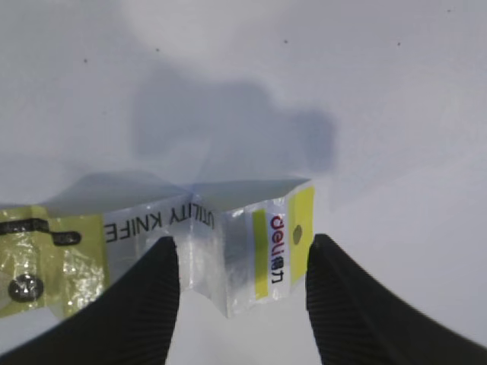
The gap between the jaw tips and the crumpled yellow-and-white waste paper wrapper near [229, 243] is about 0.4 centimetres.
